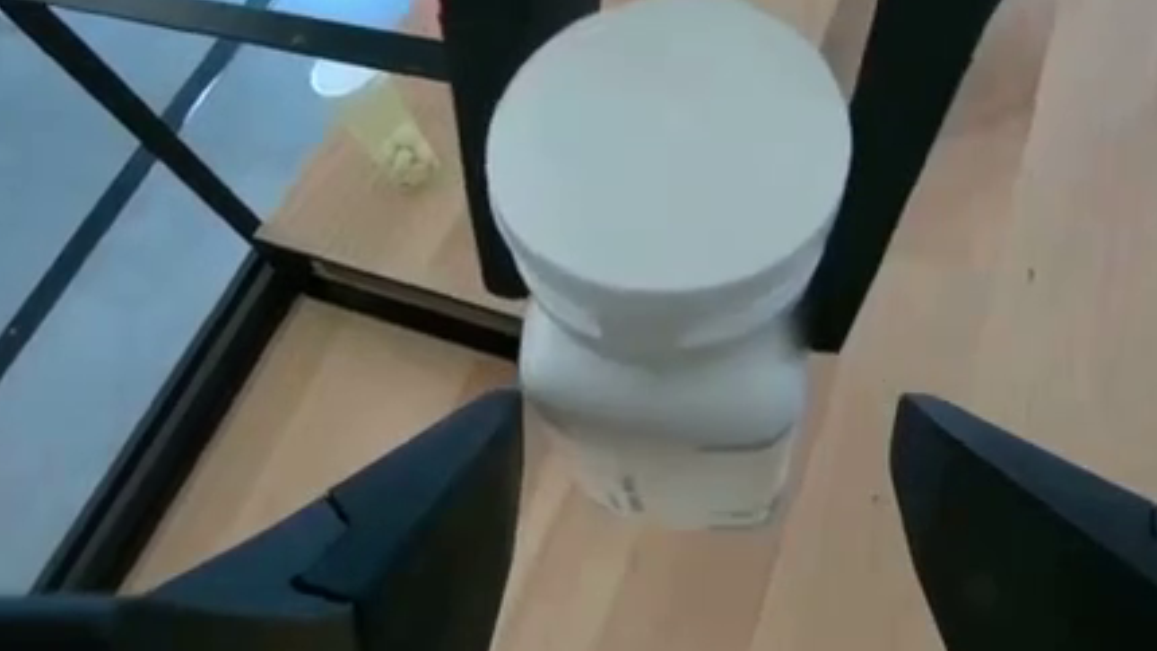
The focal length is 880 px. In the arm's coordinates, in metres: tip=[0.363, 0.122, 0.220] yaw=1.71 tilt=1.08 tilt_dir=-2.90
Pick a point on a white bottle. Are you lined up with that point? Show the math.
White bottle: pixel (668, 143)
Going straight down, the gripper lands at: (710, 441)
Gap right in the picture ~ 0.000 m
Gap up in the picture ~ 0.017 m
Picture right, in the arm's axes = (cos(yaw), sin(yaw)) = (cos(1.71), sin(1.71)) = (-0.139, 0.990)
Picture up, in the arm's axes = (-sin(yaw), cos(yaw)) = (-0.990, -0.139)
Move = gap right * picture right + gap up * picture up = 0.000 * (-0.139, 0.990) + 0.017 * (-0.990, -0.139) = (-0.017, -0.002) m
Goal = tip + move = (0.363, 0.122) + (-0.017, -0.002) = (0.346, 0.120) m
Length of the move = sqrt((-0.017)**2 + (-0.002)**2) = 0.017 m
Lined up (within 0.02 m)? 0.017 < 0.02, so yes
